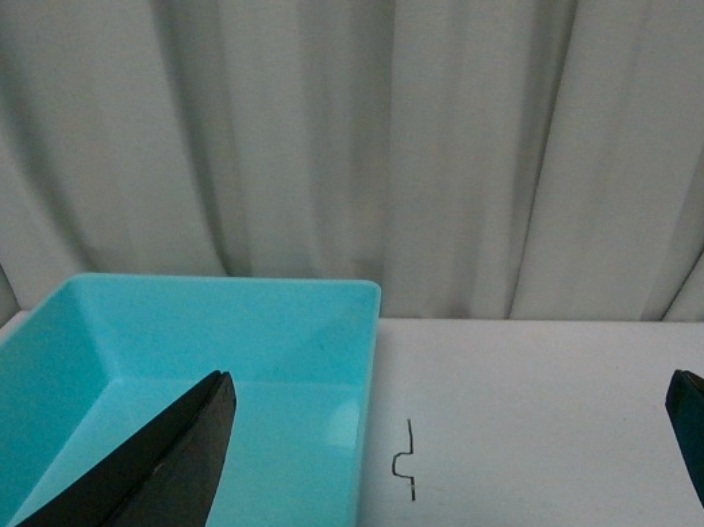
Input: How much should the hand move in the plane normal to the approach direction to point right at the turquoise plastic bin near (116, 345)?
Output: The alignment correction needed for the turquoise plastic bin near (116, 345) in the gripper's frame is 237 millimetres left and 211 millimetres down.
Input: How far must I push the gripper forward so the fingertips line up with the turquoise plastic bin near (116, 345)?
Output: Around 271 millimetres forward.
